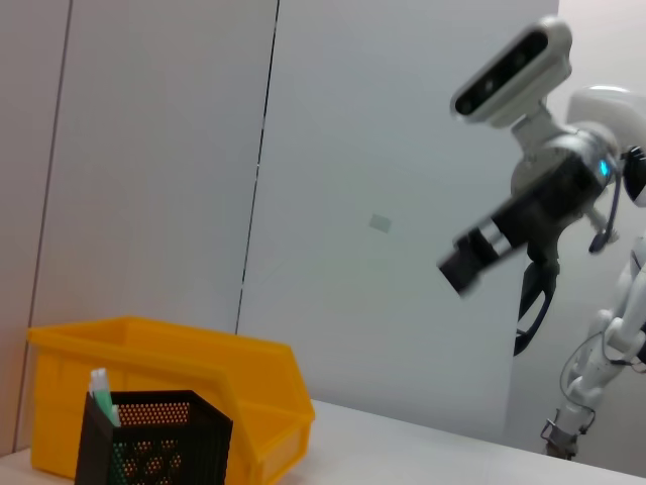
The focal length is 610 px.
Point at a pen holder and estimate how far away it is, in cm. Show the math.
Position in the image: (172, 440)
Edge pixels: (81, 438), (230, 438)
Span in pixels = 230 − 81 = 149 px
True span ≈ 9.4 cm
Depth = focal length × true span ÷ span in pixels = 610 × 9.4 ÷ 149 = 38.5 cm
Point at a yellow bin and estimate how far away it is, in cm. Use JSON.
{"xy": [249, 378], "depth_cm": 59.4}
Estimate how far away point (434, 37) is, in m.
0.883
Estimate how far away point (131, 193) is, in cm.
67.4
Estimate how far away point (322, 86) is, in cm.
92.7
